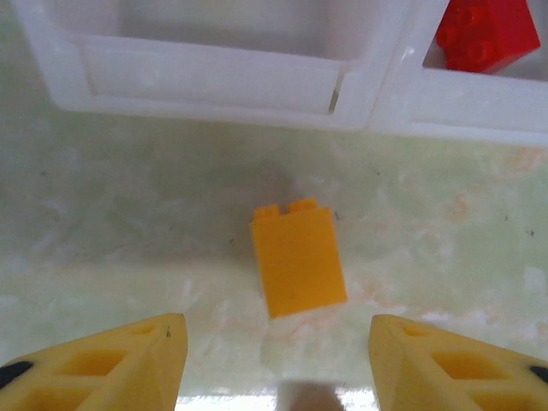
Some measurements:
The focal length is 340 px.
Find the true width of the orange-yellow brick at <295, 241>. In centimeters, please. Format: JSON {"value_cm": 3.1}
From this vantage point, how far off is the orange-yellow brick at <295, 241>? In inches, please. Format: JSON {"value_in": 5.1}
